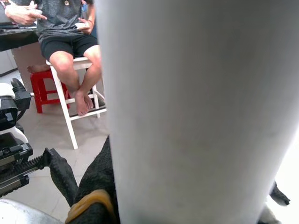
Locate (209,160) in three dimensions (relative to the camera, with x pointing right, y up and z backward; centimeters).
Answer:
(1.5, -1.3, -4.9)

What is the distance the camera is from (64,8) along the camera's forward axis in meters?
1.136

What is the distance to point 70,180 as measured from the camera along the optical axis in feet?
0.576

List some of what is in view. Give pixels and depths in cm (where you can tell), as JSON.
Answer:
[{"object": "person", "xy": [70, 42], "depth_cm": 115.8}, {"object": "red stool", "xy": [40, 84]}]

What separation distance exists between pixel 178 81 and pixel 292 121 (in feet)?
0.105

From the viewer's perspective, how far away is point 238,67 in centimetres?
4.0

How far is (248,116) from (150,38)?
0.029 m

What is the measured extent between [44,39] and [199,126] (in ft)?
4.138

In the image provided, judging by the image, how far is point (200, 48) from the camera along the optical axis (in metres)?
0.039

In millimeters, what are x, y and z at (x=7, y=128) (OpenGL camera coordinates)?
(-136, -18, -179)

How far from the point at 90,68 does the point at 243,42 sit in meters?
1.206

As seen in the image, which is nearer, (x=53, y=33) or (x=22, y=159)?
(x=22, y=159)

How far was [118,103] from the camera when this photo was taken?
0.051 meters

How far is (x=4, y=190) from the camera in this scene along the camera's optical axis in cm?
17.9

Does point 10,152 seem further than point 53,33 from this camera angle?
No

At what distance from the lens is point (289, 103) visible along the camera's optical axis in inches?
1.78

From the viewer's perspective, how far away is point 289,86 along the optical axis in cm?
4.3

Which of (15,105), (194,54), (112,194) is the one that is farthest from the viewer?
(15,105)
